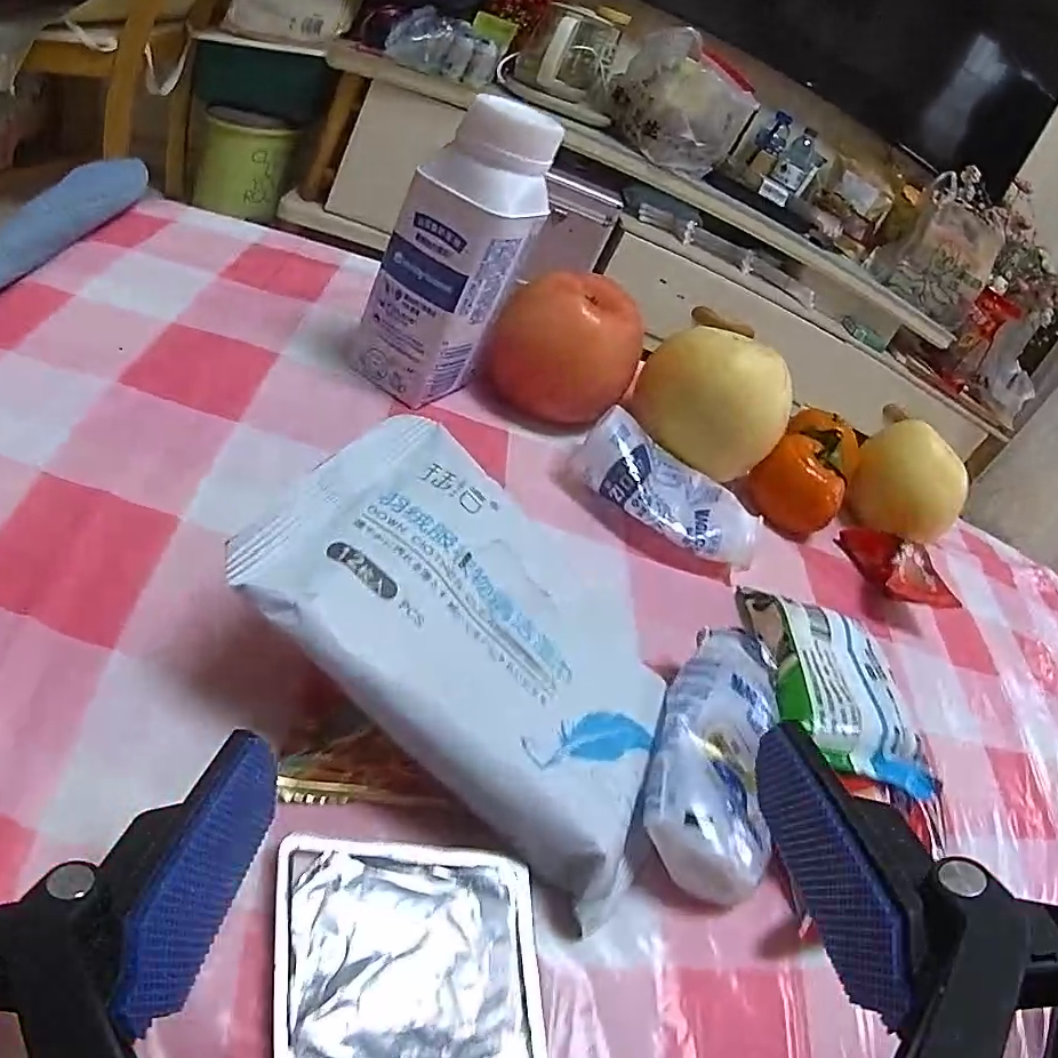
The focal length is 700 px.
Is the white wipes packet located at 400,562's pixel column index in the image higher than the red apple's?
No

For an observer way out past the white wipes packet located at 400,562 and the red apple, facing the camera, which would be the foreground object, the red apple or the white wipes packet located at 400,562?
The red apple

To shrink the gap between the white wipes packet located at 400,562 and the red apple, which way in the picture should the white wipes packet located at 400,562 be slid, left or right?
Right

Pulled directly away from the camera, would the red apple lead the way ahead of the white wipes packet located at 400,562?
Yes

